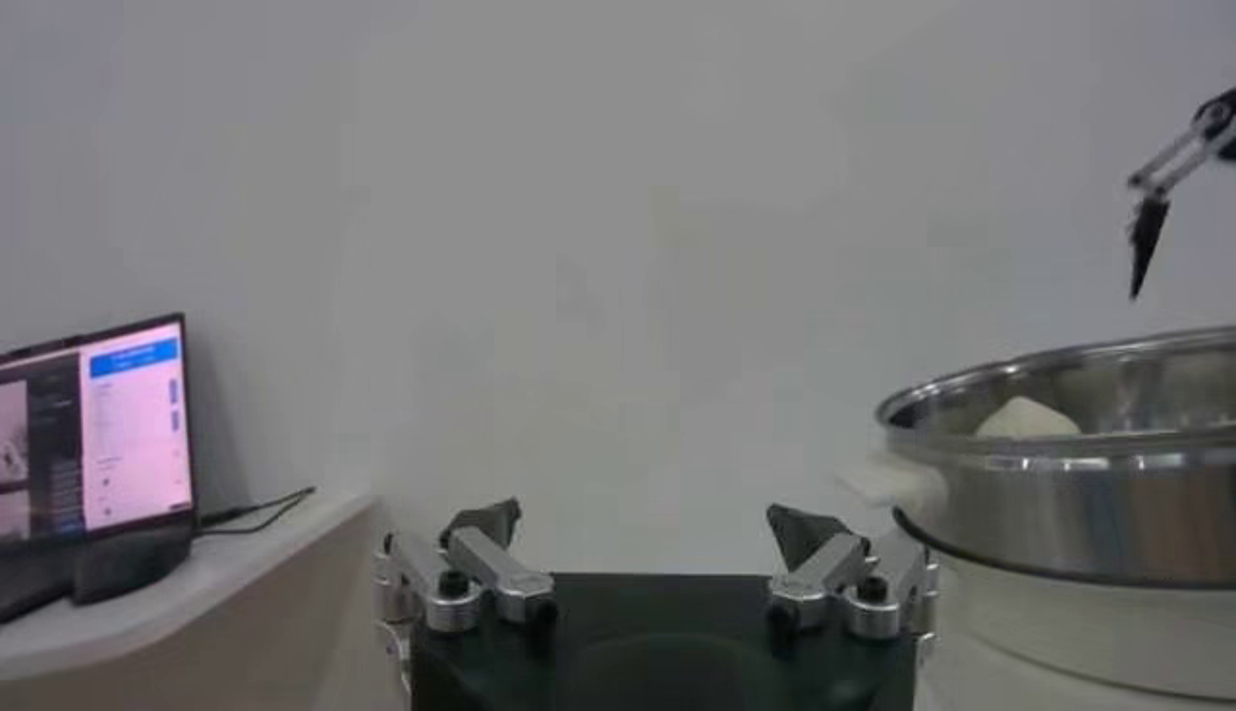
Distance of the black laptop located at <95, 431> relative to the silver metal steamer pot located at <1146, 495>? It's about 965mm.
